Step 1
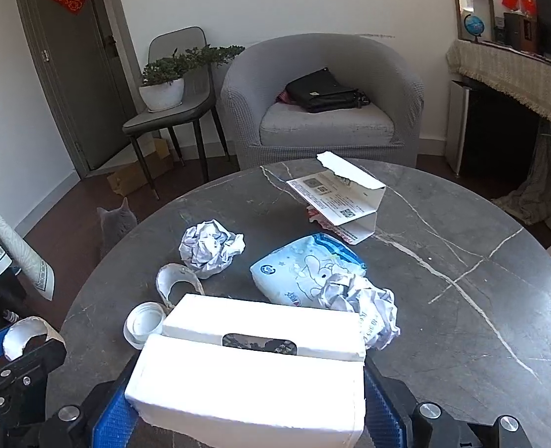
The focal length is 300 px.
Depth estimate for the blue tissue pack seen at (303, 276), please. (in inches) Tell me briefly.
8.5 inches or so.
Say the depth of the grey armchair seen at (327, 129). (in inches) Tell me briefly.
About 39.6 inches from the camera.
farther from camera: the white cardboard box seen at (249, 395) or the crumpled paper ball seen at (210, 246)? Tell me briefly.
The crumpled paper ball is farther.
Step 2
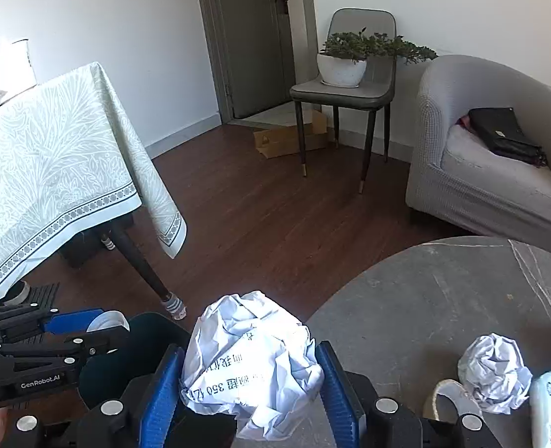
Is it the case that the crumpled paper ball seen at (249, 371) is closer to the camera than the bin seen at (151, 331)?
yep
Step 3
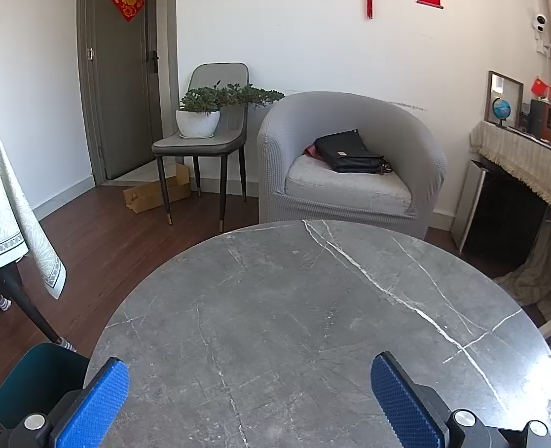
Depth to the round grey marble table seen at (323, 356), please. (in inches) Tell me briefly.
9.2 inches or so.
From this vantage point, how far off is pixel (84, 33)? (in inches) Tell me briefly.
Estimated at 62.6 inches.
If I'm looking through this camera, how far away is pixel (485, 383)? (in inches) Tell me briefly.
Around 7.8 inches.
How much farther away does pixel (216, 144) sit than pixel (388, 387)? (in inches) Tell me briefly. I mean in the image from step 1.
Estimated 66.8 inches.
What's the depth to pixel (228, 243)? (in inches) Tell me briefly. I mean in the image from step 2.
Pixel (228, 243) sits about 43.5 inches away.
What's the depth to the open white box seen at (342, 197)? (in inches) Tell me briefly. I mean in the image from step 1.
Somewhere near 10.7 inches.
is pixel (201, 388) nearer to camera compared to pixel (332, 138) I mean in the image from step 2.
yep
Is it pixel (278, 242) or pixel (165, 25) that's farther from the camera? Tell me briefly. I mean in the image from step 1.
Looks like pixel (165, 25).
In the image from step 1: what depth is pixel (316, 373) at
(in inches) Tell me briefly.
Around 3.3 inches.
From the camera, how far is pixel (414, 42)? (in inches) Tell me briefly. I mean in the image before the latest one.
45.7 inches or so.
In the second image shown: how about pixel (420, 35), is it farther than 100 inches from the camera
nope
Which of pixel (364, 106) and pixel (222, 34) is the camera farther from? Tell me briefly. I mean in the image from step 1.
Pixel (222, 34) is the more distant one.
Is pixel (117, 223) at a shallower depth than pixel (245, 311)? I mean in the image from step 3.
nope
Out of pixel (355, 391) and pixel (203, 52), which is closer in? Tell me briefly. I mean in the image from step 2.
I'd say pixel (355, 391).
